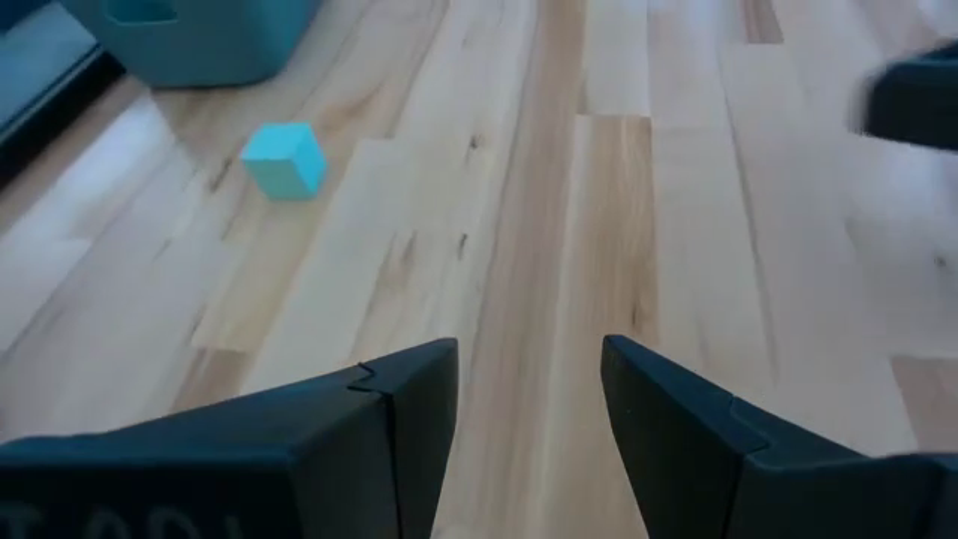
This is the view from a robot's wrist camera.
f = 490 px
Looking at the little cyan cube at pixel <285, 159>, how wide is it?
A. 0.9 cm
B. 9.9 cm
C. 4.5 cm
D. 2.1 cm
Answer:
C.
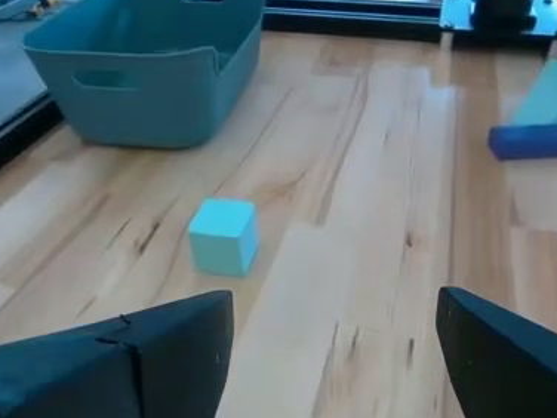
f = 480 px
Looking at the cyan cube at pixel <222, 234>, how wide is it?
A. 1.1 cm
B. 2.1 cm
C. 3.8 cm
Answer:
C.
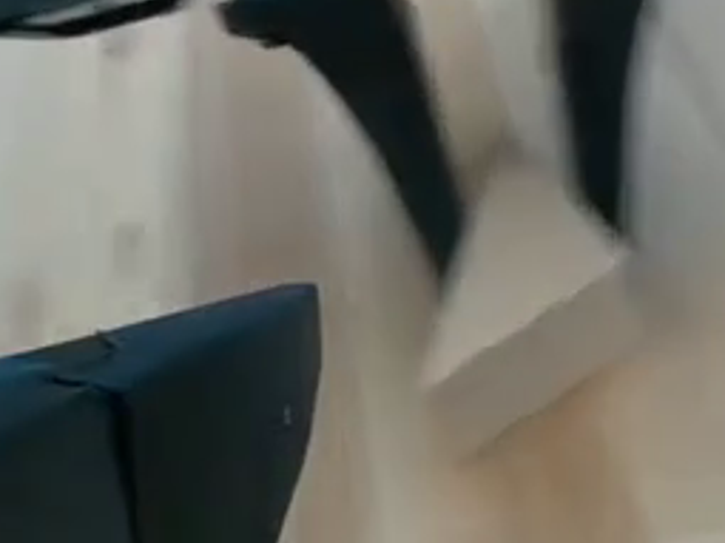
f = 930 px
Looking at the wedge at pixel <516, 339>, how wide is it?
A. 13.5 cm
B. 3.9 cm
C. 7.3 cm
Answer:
B.
